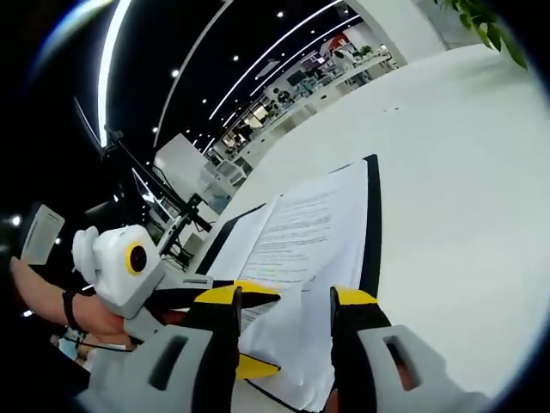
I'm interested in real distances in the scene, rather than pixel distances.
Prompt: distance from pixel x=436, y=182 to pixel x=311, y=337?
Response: 18.3 centimetres

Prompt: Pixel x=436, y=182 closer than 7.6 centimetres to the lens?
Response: no

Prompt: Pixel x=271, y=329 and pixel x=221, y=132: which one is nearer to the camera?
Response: pixel x=271, y=329

